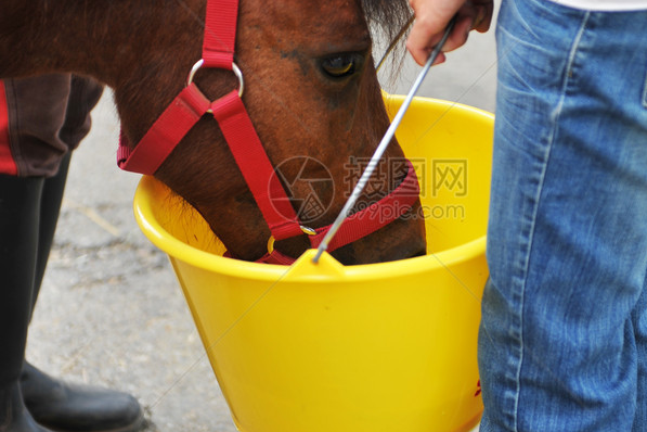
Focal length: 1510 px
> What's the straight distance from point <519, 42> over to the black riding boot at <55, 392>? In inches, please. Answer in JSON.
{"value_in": 36.8}
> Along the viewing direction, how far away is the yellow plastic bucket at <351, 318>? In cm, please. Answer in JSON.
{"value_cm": 137.6}
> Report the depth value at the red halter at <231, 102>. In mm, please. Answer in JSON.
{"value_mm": 1414}
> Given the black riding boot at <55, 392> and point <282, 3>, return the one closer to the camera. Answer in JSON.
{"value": "point <282, 3>"}
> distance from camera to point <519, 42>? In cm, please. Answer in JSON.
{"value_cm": 120.8}
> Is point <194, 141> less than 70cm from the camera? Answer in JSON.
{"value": false}
